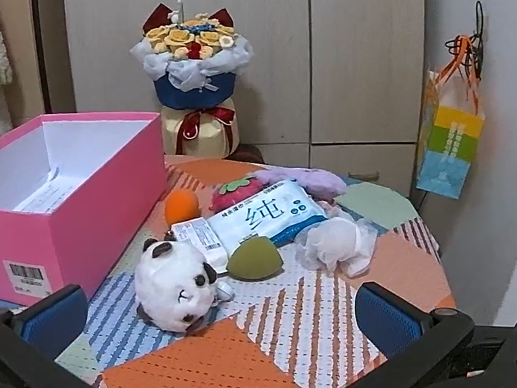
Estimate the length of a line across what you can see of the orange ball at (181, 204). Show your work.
Physical size: about 4.2 cm
Opposite edges: (164, 209), (198, 200)
Apparent size = sqrt((198 - 164)^2 + (209 - 200)^2) = 35 px
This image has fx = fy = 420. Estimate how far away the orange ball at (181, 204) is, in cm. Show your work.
Depth = focal length * physical size / apparent size = 420 * 4.2 / 35 = 50.4 cm
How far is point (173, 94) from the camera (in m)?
0.91
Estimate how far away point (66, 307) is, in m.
0.11
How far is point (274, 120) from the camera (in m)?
1.18
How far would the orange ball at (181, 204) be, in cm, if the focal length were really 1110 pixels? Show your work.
Depth = focal length * physical size / apparent size = 1110 * 4.2 / 35 = 133.2 cm
